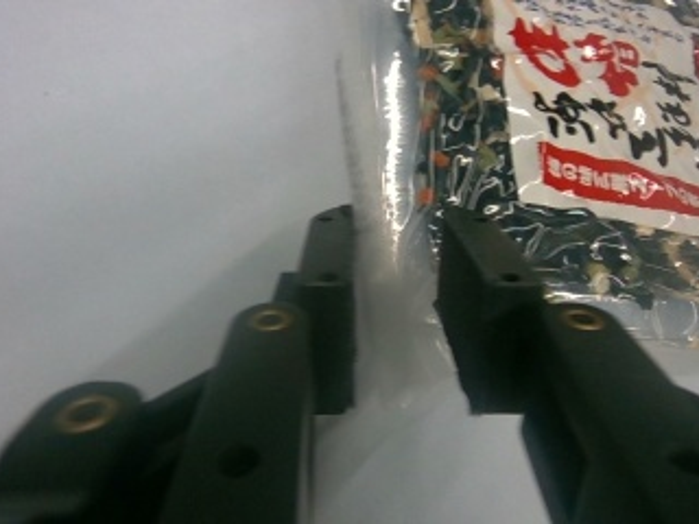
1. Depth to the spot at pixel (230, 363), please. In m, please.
0.065 meters
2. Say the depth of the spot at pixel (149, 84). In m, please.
0.118 meters
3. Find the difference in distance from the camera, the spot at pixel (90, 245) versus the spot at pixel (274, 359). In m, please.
0.033 meters
